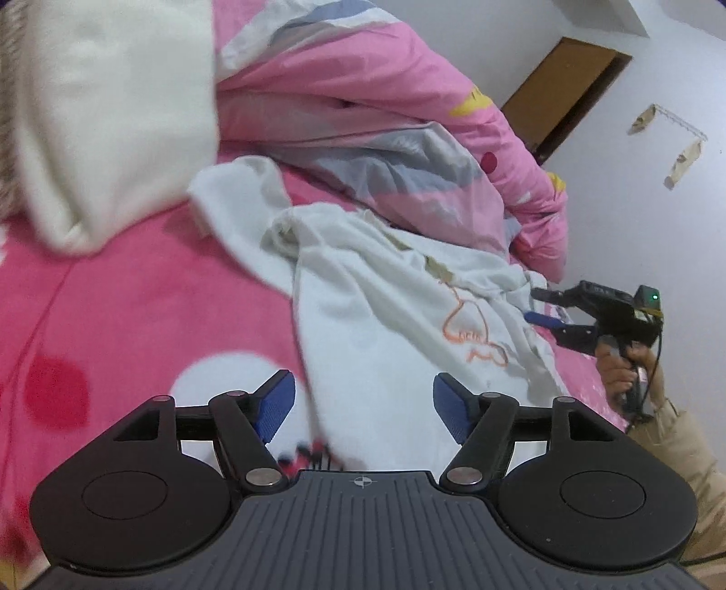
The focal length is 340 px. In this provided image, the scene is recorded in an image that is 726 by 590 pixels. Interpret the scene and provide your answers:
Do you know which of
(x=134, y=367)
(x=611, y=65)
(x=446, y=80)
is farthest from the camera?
(x=611, y=65)

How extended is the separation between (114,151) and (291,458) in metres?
0.25

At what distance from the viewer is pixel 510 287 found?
0.58m

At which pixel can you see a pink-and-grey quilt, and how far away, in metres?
[386,122], 0.458 metres

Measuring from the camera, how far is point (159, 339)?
7.26 inches

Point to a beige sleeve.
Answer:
(681, 449)

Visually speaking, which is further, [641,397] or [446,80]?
[446,80]

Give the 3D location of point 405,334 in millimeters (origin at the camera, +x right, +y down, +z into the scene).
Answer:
(40, 36, 334)

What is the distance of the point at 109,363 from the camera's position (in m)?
0.15

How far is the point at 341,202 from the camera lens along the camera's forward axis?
49.7 cm

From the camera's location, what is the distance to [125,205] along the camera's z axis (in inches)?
8.10

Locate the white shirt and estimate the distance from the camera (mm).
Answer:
(390, 308), 340 mm

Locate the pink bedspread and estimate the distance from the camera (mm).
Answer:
(136, 308), 186 mm

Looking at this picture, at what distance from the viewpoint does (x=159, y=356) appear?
0.18 m

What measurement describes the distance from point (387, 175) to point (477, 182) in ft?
0.53

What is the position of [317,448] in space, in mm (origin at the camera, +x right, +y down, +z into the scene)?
(-31, 97, 202)

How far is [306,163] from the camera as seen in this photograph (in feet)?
1.54

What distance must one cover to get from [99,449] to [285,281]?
0.24m

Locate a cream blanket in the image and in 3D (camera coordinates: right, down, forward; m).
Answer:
[114,113], at (-0.185, -0.136, 0.169)

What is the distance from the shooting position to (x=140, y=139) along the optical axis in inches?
7.98

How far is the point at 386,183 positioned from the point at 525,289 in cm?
33.2

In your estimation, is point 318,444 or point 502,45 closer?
point 318,444
